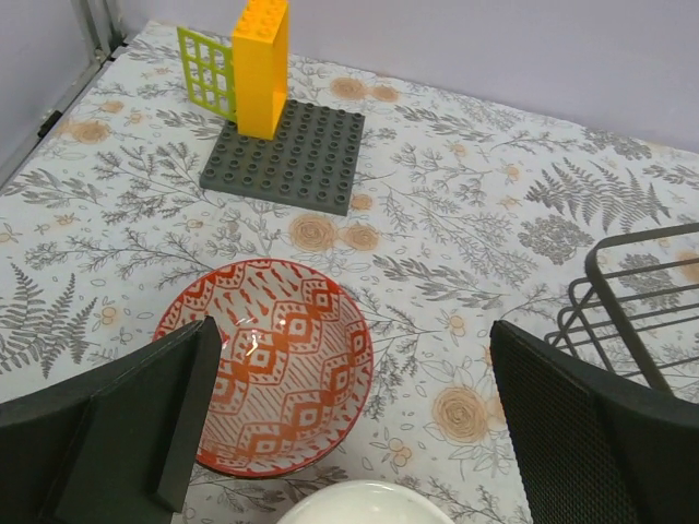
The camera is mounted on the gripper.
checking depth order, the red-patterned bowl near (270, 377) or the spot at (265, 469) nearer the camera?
the spot at (265, 469)
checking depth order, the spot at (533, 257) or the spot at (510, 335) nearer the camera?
the spot at (510, 335)
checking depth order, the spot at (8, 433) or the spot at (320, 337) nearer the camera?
the spot at (8, 433)
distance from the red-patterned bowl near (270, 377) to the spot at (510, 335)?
0.193 metres
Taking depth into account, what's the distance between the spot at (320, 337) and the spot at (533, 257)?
0.219 metres
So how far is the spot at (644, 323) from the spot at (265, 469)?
0.333 metres
